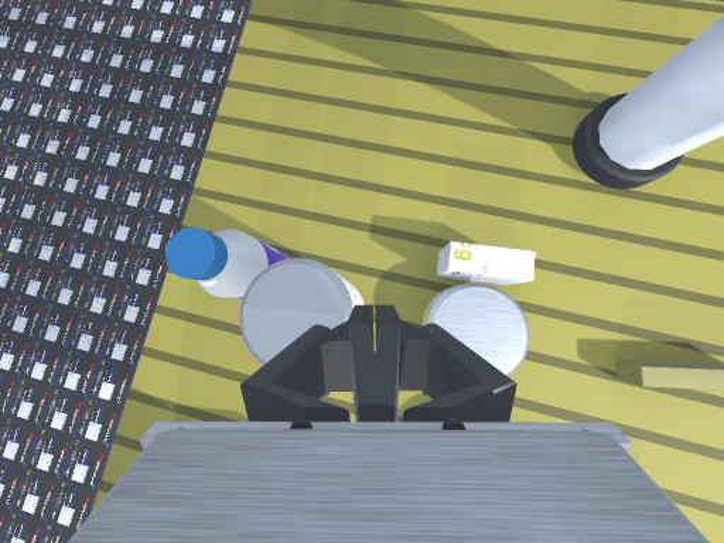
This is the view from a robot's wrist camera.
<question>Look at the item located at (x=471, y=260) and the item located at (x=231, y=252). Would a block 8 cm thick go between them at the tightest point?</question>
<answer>Yes</answer>
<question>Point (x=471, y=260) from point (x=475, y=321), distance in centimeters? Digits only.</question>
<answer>5</answer>
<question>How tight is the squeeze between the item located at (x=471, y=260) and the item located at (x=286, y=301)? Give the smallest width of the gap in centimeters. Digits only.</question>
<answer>8</answer>
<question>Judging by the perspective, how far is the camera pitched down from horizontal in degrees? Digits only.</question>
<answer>82</answer>
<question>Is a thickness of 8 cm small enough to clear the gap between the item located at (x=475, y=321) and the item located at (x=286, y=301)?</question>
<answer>No</answer>
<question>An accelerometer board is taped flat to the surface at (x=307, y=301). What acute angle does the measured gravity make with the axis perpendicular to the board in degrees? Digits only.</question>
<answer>0</answer>
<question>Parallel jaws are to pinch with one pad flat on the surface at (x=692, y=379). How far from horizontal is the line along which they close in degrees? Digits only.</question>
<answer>90</answer>
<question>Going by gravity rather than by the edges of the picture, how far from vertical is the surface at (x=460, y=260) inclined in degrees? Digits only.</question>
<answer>90</answer>
